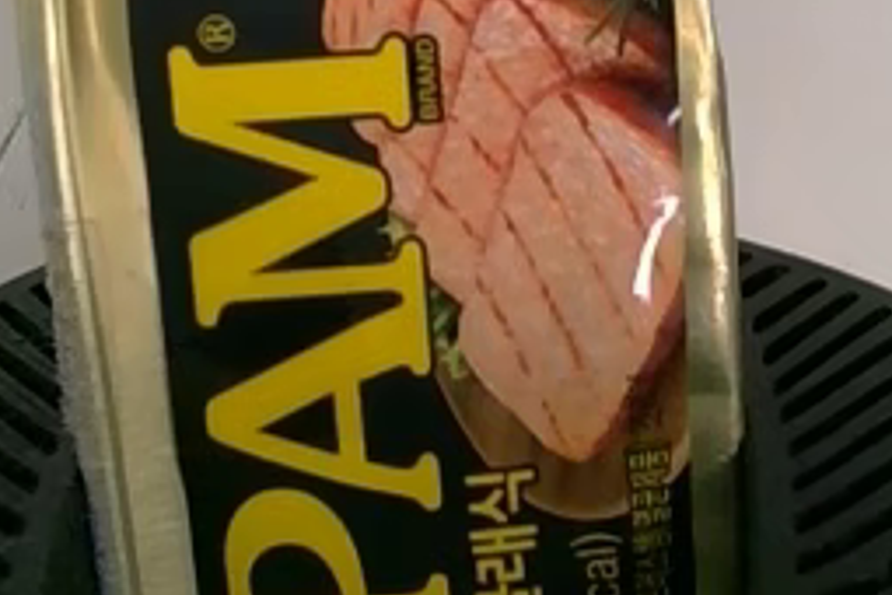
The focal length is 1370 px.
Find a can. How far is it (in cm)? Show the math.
Pixel: (383, 141)
Edge pixels: (73, 430), (736, 344)
Span in pixels = sqrt((736 - 73)**2 + (430 - 344)**2) = 669 px
True span ~ 4.7 cm
Distance from the camera = focal length * true span / span in pixels = 1370 * 4.7 / 669 = 9.6 cm
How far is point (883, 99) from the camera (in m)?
0.217
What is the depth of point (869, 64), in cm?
21.7
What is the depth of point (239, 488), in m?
0.095
